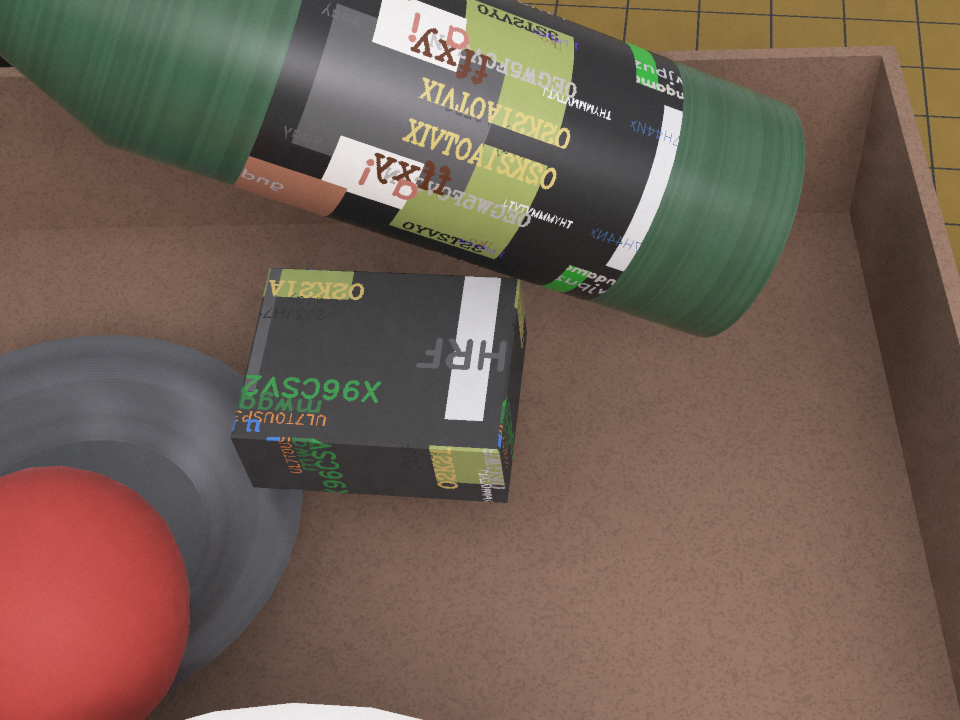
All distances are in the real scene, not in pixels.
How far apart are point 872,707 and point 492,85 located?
0.204m

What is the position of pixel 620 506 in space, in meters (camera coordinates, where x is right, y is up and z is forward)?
(0.044, -0.046, 0.471)

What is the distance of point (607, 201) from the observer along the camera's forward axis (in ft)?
1.353

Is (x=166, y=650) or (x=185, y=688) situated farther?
(x=185, y=688)

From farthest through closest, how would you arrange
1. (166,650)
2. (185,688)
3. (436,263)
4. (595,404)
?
(436,263), (595,404), (185,688), (166,650)

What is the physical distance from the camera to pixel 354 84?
1.278 feet

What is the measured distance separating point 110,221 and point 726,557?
0.861 feet

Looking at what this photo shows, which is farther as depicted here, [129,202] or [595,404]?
[129,202]

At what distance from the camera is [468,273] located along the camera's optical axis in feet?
1.773

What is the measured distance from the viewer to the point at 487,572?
1.500 feet

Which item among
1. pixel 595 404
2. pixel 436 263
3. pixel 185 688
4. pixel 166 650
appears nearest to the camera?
pixel 166 650

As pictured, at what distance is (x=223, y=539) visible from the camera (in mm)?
459

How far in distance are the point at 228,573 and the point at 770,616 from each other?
162 millimetres

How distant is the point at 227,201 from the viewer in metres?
0.552

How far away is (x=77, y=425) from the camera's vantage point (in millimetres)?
492

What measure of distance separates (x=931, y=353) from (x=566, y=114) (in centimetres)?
13.4

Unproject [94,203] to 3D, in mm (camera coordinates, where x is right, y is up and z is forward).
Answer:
(-143, 58, 553)

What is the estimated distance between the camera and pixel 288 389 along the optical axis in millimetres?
438

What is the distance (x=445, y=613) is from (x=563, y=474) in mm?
63

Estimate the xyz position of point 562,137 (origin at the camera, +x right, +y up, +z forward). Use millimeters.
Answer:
(22, 60, 405)

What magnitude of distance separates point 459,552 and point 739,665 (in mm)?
91

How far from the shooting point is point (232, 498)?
0.468m
